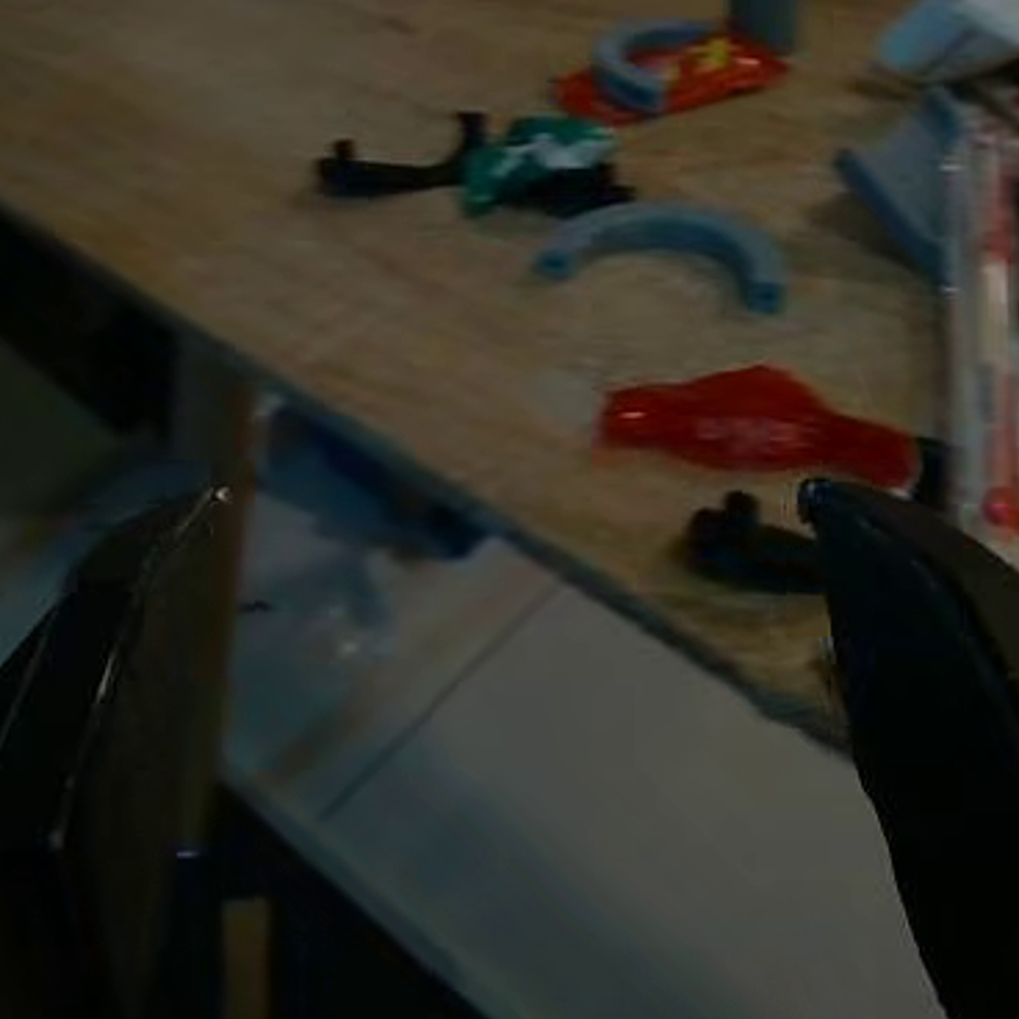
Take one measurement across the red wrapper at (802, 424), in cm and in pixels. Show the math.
Physical size ≈ 6.6 cm
Endpoints: (604, 403), (912, 436)
Apparent size = √((912 − 604)² + (436 − 403)²) = 310 px
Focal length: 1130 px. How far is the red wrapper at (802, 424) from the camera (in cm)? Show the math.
Distance = focal length × physical size / apparent size = 1130 × 6.6 / 310 = 24.1 cm
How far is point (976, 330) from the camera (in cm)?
25.2
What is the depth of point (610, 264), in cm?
30.8
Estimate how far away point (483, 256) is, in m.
0.316
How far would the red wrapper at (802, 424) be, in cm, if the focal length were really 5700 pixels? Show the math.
Distance = focal length × physical size / apparent size = 5700 × 6.6 / 310 = 121.4 cm
